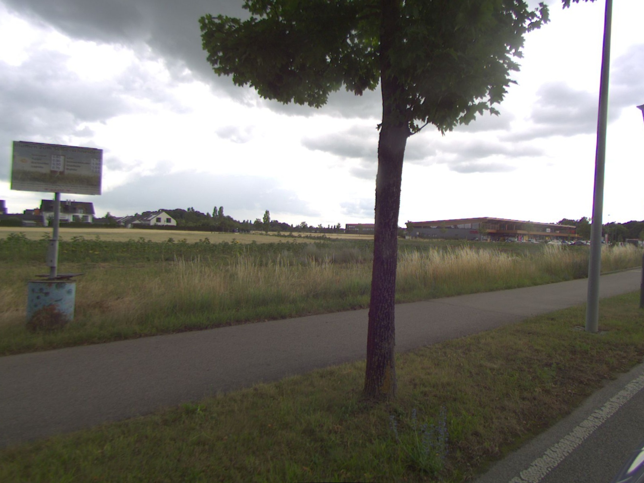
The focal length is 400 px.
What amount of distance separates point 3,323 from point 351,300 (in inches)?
232

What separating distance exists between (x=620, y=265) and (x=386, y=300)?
17693 mm

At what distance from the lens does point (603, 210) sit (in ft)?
20.5

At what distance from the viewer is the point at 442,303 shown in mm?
8987

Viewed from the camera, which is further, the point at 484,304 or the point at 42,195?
the point at 484,304

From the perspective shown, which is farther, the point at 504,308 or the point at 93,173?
the point at 504,308

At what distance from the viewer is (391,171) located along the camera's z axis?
10.9 ft

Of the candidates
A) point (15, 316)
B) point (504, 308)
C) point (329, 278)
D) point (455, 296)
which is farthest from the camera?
point (329, 278)

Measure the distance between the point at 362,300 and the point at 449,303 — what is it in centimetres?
209

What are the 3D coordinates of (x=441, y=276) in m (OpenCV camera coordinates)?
(3.44, 0.97, 11.30)

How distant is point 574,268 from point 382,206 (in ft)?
54.3

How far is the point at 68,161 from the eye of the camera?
20.6 ft

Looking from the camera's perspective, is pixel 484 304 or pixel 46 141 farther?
pixel 484 304

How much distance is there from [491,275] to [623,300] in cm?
405

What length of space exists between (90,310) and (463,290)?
8826 millimetres

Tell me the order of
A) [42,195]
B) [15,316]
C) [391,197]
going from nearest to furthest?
[391,197] < [42,195] < [15,316]

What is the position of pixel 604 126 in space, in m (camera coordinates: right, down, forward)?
(4.59, -1.78, 6.27)

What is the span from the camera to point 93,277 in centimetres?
1167

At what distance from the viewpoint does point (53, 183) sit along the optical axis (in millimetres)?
6179

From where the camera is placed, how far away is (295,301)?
26.8 feet

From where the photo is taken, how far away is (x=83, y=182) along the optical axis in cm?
634

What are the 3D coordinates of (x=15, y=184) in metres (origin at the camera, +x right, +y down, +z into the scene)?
(-4.47, -0.81, 6.05)

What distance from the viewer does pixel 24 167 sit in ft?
20.0
